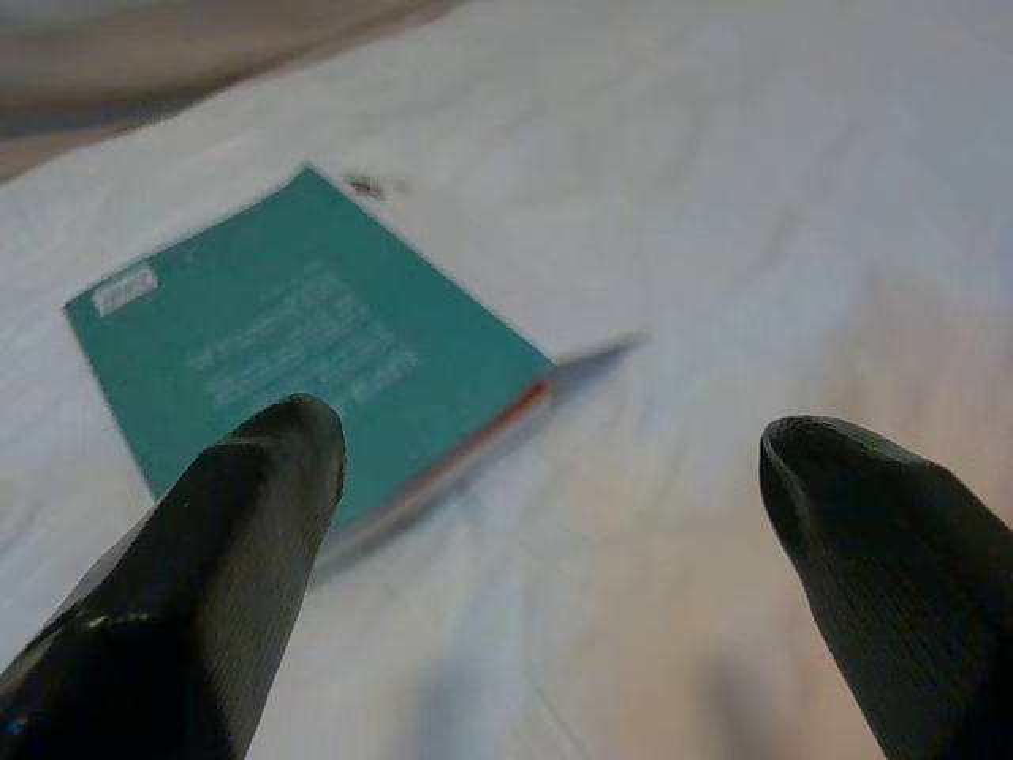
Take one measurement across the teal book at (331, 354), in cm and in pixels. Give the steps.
Physical span: about 15.8 cm
Endpoints: (136, 460), (458, 286)
Span in the image = sqrt((458 - 136)^2 + (460 - 286)^2) = 366 px
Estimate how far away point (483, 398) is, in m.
0.26
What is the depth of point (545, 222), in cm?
35.8
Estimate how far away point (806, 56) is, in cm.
49.8
